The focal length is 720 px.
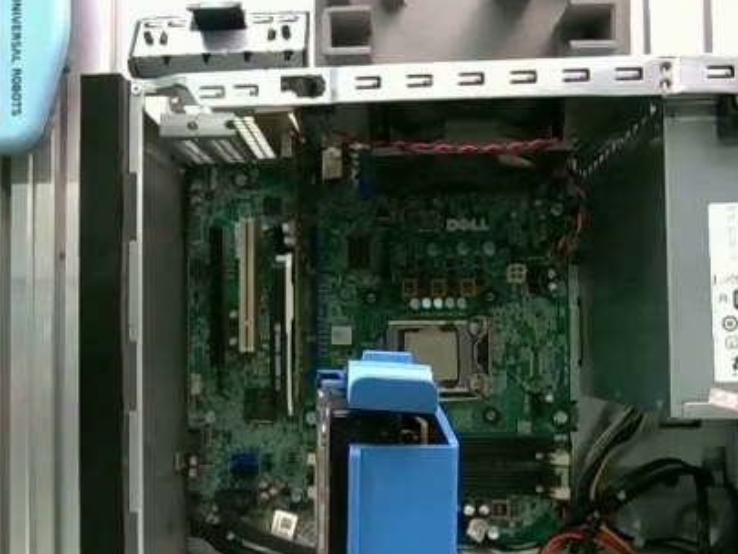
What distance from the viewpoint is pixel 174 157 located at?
434 mm

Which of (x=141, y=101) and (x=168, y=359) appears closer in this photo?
(x=141, y=101)

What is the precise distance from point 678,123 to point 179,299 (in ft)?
0.982

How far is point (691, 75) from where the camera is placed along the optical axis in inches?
12.33

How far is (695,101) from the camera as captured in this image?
12.66 inches

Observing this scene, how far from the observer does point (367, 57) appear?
0.456 metres

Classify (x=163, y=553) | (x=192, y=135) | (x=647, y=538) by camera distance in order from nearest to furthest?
(x=192, y=135)
(x=163, y=553)
(x=647, y=538)

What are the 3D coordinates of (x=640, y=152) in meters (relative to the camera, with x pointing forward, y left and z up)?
(0.358, -0.131, 0.060)

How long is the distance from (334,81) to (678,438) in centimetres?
31.5

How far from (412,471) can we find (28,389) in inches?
17.00

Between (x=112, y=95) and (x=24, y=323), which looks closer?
(x=112, y=95)

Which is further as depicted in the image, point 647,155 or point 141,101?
point 647,155

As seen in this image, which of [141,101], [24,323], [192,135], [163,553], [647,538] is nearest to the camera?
[141,101]

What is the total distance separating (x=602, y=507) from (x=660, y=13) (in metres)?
0.323

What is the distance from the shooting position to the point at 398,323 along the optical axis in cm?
45.8

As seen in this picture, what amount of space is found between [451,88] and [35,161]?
323mm

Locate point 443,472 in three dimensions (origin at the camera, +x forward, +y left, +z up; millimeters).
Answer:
(128, -13, -35)

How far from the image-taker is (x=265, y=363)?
1.512 ft

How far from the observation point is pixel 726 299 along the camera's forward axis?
0.318m

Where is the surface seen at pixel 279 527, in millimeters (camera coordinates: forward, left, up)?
(383, 49, -137)

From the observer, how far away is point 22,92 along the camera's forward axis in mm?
458

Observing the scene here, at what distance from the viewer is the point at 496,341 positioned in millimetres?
459

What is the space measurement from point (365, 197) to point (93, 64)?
216 millimetres
